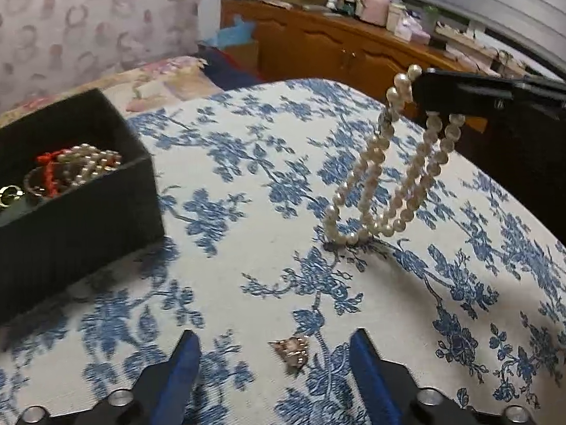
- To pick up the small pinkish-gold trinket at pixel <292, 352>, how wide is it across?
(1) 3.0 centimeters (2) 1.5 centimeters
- (2)
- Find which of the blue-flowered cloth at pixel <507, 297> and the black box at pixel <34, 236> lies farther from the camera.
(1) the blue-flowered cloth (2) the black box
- (1)
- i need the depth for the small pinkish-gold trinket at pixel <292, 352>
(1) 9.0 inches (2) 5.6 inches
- (2)
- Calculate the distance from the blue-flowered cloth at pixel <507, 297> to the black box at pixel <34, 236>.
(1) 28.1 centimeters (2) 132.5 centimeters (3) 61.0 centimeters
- (1)
